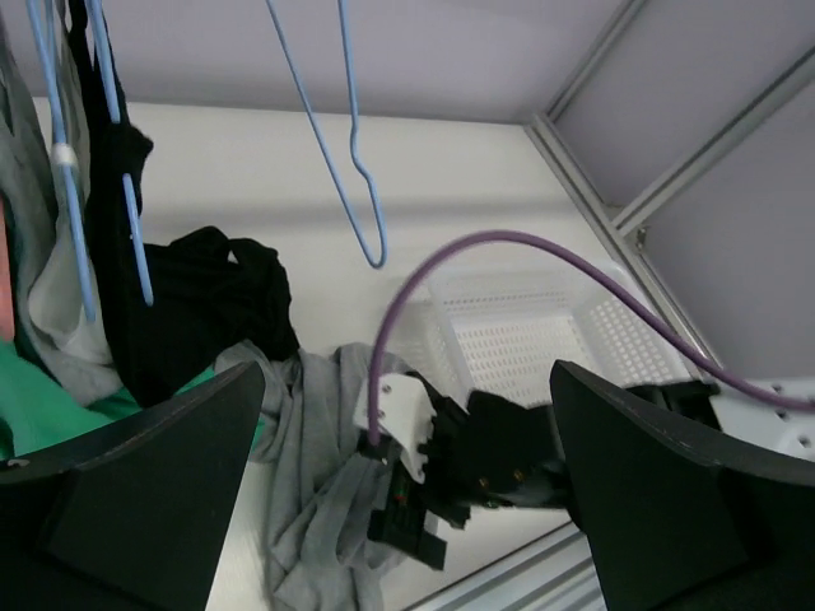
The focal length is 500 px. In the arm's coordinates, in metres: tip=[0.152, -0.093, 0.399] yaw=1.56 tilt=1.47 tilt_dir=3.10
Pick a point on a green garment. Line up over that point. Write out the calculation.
Green garment: pixel (41, 416)
Where the gripper would land: (255, 548)
Error right in the picture ≈ -0.139 m
Error up in the picture ≈ 0.028 m
Picture right, in the arm's axes = (cos(yaw), sin(yaw)) = (cos(1.56), sin(1.56)) = (0.011, 1.000)
Picture up, in the arm's axes = (-sin(yaw), cos(yaw)) = (-1.000, 0.011)
Move = error right × picture right + error up × picture up = -0.139 × (0.011, 1.000) + 0.028 × (-1.000, 0.011) = (-0.030, -0.139) m
Goal = tip + move = (0.152, -0.093) + (-0.030, -0.139) = (0.122, -0.232) m
Length of the move = √((-0.030)² + (-0.139)²) = 0.142 m
Already lined up (within 0.02 m)? 0.142 ≥ 0.02, so no
